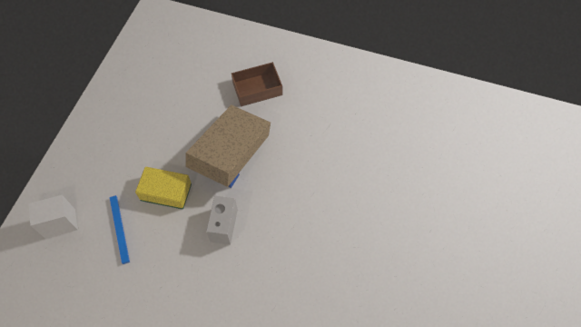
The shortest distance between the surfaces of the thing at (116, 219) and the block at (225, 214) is 14.7 cm.
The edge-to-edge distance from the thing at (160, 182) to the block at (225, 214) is 6.2 cm.
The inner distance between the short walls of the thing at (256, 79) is 8.8 cm.
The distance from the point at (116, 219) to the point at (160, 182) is 10.6 cm.
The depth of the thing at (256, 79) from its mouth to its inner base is 3.2 cm.
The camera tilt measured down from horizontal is 62°.
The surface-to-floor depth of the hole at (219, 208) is 0.9 cm.
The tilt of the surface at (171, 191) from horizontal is 0°.
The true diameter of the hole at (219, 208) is 1.9 cm.
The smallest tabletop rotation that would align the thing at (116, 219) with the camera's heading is 18°.
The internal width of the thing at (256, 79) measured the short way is 6.1 cm.
